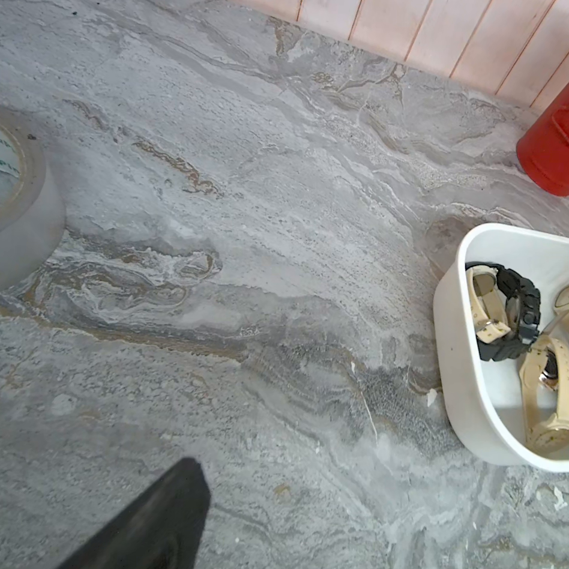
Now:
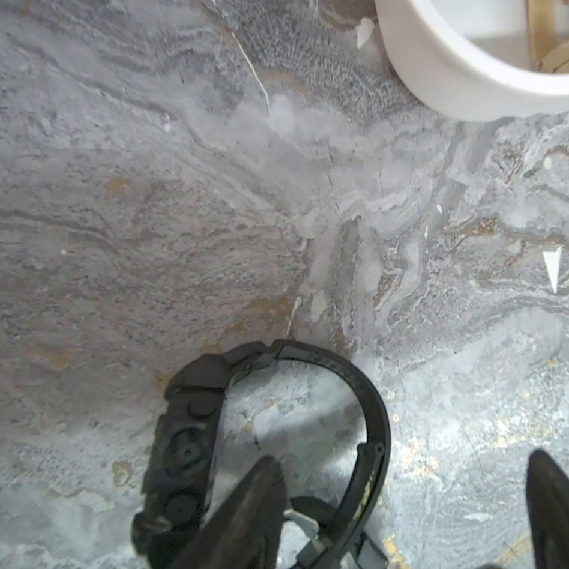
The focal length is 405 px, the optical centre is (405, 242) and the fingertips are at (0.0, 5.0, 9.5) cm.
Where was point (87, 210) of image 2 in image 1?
[259, 507]
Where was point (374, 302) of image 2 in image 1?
out of view
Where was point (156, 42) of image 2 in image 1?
[320, 394]
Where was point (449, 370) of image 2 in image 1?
out of view
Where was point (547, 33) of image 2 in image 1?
[533, 407]
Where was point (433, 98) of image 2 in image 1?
[473, 446]
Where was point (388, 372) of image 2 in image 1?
out of view
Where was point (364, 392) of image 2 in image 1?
out of view
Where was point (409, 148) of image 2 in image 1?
[455, 477]
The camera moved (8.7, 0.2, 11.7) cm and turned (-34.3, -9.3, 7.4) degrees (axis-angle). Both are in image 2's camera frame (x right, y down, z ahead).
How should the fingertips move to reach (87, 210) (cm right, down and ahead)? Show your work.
Same point in image 1: (259, 507)
Lens distortion: small
Corrected for the turn = (259, 507) rotated by (34.3, 9.3, -7.4) degrees = (363, 240)
Parallax in x = 363 - 87 = 276 px
Pixels from centre = 363 - 405 = -42 px
Depth = (focal length × move right - pixels from centre × move ahead) / parallax = (405 × 8.7 - (-42) × 11.7) / 276 = (3523.5 - (-491.4)) / 276 = 4014.9 / 276 = 14.5 cm
Right of the camera = (x - centre x) × depth / focal length = (87 - 405) × 14.5 / 405 = -11.4 cm
Down from the camera = (y - centre y) × depth / focal length = (210 - 242) × 14.5 / 405 = -1.1 cm
From the fingertips = (right, down, depth) - fingertips = (-11.4, -1.1, 14.5) - (0.0, 5.0, 9.5) = (-11.4, -6.1, 5.0) cm
Would the fingertips close on that exact spot? no
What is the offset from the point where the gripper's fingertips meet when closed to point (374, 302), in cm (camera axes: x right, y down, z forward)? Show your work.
Same point in image 1: out of view, so can't triangulate
Depth by eye ≈ 17.0 cm
Right of the camera = (x - centre x) × depth / focal length = (374 - 405) × 17.0 / 405 = -1.3 cm
Down from the camera = (y - centre y) × depth / focal length = (302 - 242) × 17.0 / 405 = 2.5 cm
From the fingertips = (right, down, depth) - fingertips = (-1.3, 2.5, 17.0) - (0.0, 5.0, 9.5) = (-1.3, -2.5, 7.5) cm
Would the fingertips close on that exact spot? no
